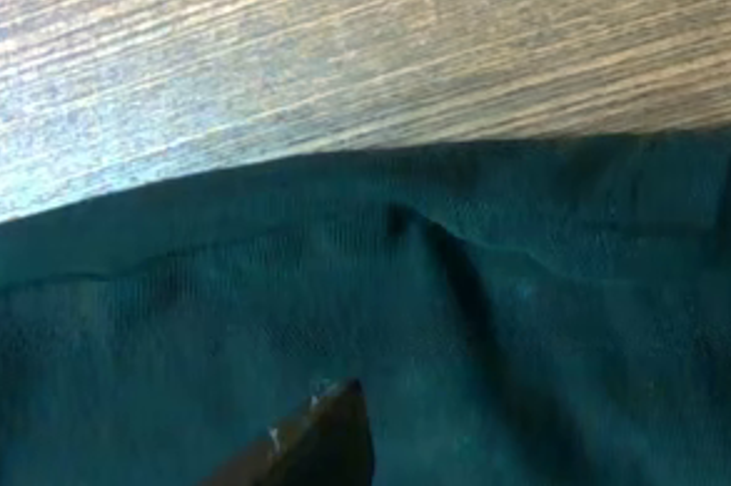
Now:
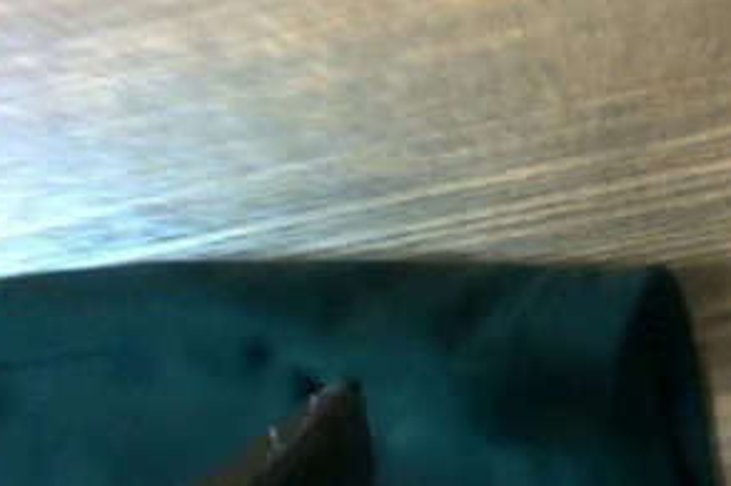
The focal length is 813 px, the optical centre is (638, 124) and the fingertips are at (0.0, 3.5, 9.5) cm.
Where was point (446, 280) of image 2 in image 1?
[560, 149]
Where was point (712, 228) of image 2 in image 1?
out of view
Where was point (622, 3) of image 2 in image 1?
out of view
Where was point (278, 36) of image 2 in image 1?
out of view
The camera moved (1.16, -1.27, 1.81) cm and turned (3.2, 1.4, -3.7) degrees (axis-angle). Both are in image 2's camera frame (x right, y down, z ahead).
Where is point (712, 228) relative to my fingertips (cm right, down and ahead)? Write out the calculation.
In image 1: out of view, so can't triangulate
Depth: about 13.4 cm
Right of the camera = (x - centre x) * depth / focal length = (712 - 638) * 13.4 / 813 = 1.2 cm
Down from the camera = (y - centre y) * depth / focal length = (228 - 124) * 13.4 / 813 = 1.7 cm
Offset = (right, down, depth) - fingertips = (1.2, 1.7, 13.4) - (0.0, 3.5, 9.5) = (1.2, -1.8, 3.9) cm
Would closing now pinch that exact spot? no
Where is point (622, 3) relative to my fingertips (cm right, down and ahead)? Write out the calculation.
In image 1: out of view, so can't triangulate
Depth: about 14.5 cm
Right of the camera = (x - centre x) * depth / focal length = (622 - 638) * 14.5 / 813 = -0.3 cm
Down from the camera = (y - centre y) * depth / focal length = (3 - 124) * 14.5 / 813 = -2.2 cm
Offset = (right, down, depth) - fingertips = (-0.3, -2.2, 14.5) - (0.0, 3.5, 9.5) = (-0.3, -5.7, 5.0) cm
Would closing now pinch that exact spot? no
